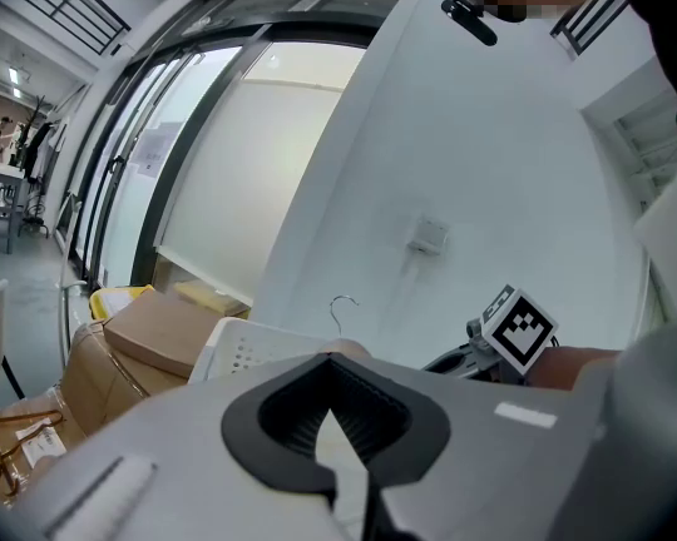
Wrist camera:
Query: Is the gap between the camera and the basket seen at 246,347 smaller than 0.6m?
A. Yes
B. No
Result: A.
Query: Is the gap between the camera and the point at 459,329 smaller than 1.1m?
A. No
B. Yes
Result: B.
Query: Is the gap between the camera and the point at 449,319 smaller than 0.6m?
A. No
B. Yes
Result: B.
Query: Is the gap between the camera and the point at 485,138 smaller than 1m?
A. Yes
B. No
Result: A.
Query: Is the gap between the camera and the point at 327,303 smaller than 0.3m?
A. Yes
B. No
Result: B.
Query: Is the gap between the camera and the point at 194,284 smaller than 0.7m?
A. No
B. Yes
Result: A.
